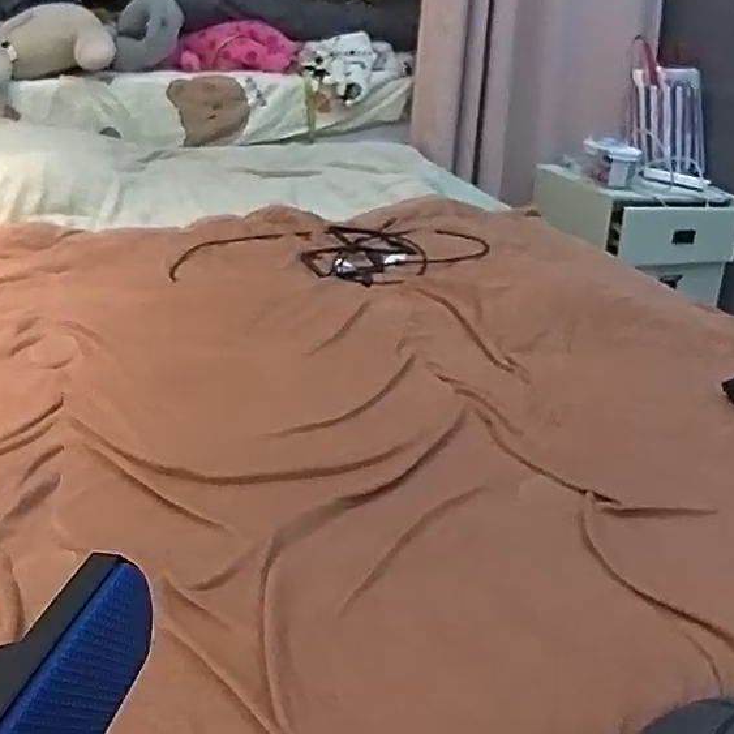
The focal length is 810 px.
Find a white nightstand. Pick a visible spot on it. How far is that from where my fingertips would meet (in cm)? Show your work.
Where the fingertips would meet: at (472, 540), depth: about 13.1 cm
White nightstand: at (681, 236), depth: about 188.4 cm
Ahead = object depth - fingertip depth = 188.4 - 13.1 = 175.3 cm
Right of the fingertips: about 49.7 cm
Down from the fingertips: about -26.1 cm
Distance = sqrt(ahead^2 + right^2 + down^2) = sqrt(175.3^2 + 49.7^2 + (-26.1)^2) = 184.1 cm
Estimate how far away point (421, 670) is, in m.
0.424
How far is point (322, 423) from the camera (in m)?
0.684
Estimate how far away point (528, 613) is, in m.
0.478
